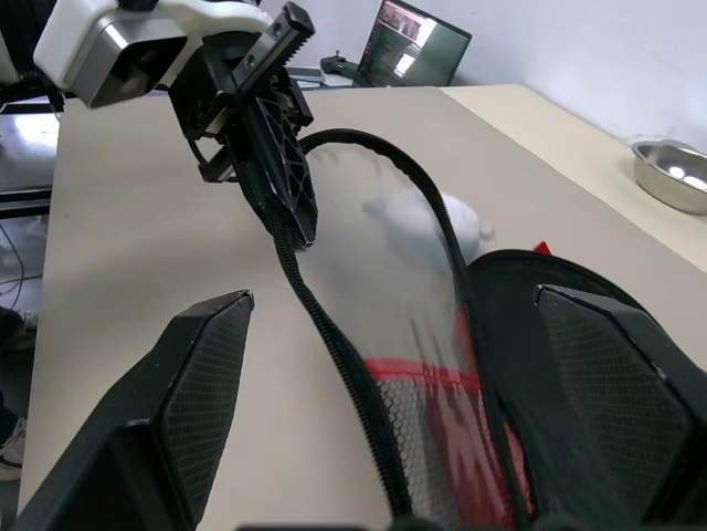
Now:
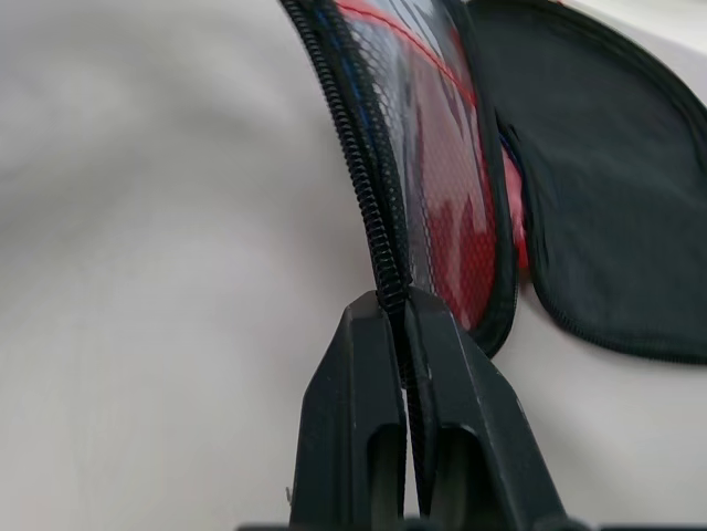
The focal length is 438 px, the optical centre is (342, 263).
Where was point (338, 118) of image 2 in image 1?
moved
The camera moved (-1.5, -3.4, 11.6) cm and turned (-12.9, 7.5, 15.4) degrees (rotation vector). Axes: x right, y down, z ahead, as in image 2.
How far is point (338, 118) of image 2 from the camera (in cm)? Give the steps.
Match in image 1: it moved, so can't triangulate
Depth ≈ 8.3 cm
